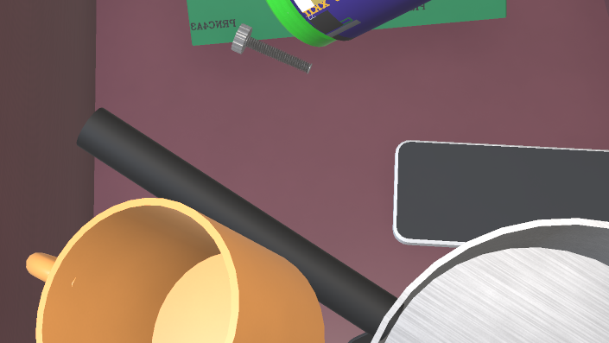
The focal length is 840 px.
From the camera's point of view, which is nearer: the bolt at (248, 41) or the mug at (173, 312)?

mug

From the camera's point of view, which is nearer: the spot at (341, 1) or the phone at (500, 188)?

spot at (341, 1)

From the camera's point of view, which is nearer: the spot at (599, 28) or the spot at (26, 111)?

spot at (26, 111)

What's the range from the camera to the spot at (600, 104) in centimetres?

60.2

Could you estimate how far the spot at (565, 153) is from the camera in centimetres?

57.8

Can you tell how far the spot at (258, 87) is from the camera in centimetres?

61.3

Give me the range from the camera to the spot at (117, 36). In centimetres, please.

63.4

